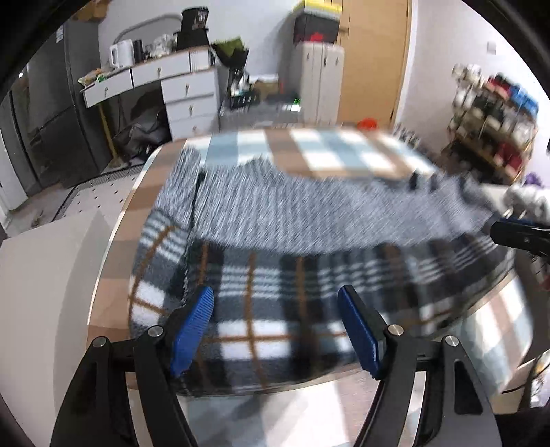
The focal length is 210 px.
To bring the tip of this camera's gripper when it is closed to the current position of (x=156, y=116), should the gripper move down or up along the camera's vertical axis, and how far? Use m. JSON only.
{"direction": "up", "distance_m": 0.781}

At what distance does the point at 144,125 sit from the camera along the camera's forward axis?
0.995 m

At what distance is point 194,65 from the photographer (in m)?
0.799

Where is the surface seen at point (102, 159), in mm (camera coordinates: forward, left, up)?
(1015, 1165, 517)

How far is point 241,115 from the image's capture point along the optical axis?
93.7cm

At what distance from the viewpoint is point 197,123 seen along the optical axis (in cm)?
106.4

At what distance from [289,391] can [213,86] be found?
4.203 feet

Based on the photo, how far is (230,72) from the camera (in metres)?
1.042

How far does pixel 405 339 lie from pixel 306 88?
138.1cm

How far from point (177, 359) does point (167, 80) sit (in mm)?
1269

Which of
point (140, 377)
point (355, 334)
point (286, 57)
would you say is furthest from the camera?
point (286, 57)

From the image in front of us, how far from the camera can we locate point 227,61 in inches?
37.97

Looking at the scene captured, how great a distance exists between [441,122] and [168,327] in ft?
6.482

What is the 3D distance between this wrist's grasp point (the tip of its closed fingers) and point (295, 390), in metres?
0.090

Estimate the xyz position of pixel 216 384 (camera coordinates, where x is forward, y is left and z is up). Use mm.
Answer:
(111, 39, -98)

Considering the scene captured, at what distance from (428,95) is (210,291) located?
2070 mm

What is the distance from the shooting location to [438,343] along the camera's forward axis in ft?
0.207

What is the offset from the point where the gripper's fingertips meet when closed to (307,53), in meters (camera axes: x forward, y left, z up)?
(0.776, -0.187, 1.114)

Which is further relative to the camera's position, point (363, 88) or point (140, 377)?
point (363, 88)

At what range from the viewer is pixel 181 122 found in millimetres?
1028

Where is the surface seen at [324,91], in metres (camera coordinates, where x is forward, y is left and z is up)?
(1.091, -0.305, 0.901)

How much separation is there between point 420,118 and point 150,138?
2.108m

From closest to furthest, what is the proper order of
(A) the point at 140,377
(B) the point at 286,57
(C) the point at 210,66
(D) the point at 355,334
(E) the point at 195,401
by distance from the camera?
1. (A) the point at 140,377
2. (D) the point at 355,334
3. (E) the point at 195,401
4. (C) the point at 210,66
5. (B) the point at 286,57

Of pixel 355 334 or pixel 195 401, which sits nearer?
pixel 355 334

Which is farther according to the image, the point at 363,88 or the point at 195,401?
the point at 363,88

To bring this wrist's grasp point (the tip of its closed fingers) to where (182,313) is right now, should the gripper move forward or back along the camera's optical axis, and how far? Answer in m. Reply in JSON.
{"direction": "back", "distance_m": 0.044}

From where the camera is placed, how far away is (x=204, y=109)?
1.014 metres
